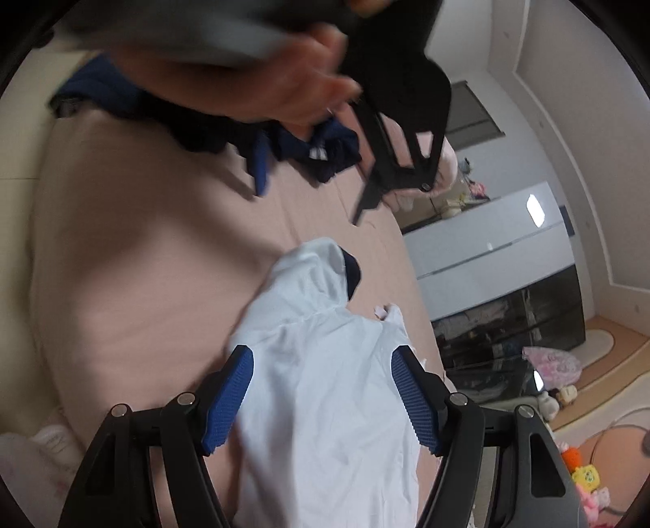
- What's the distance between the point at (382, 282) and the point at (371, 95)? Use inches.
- 18.0in
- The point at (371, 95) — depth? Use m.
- 0.074m
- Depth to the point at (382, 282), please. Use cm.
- 51.5cm
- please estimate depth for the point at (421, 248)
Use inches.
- 74.7in
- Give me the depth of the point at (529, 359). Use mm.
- 1534mm
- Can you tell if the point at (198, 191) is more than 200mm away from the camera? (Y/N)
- N
